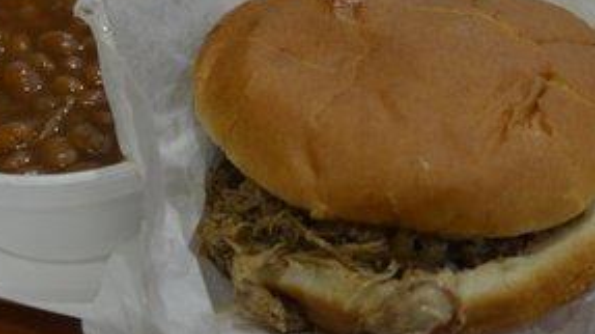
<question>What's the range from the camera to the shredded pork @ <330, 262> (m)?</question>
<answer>0.404 metres.</answer>
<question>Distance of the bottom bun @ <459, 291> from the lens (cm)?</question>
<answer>39.9 centimetres.</answer>
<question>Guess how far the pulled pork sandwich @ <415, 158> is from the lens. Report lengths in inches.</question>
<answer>15.6 inches.</answer>
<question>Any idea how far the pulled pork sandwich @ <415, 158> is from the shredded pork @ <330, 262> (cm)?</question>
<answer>3.2 centimetres.</answer>
